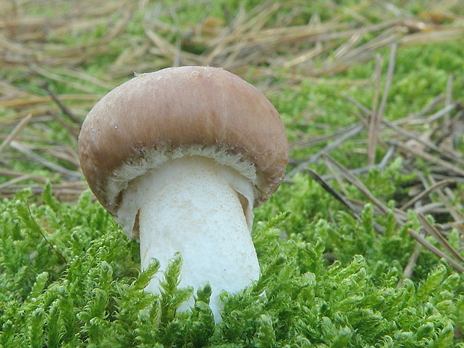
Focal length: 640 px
Q1. Quick one: depth of the mushroom in mm? Return JSON.
A1. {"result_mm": 147}

Q2. Estimate how far from the lens the spot at pixel (265, 169) is. [mm] Return JSON.
A2. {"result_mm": 151}

Q3. What is the Euclidean distance between the brown mushroom cap located at (182, 126) and the spot at pixel (157, 132) in mm? Return JSON.
A3. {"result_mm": 5}

Q4. How far would I have to move to get from the spot at pixel (265, 169) to the mushroom located at (186, 170) in a straight line in mm? Return JSON.
A4. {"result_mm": 19}

Q5. How far away does the brown mushroom cap sit from the point where this was shot in mm? Return JSON.
A5. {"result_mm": 136}

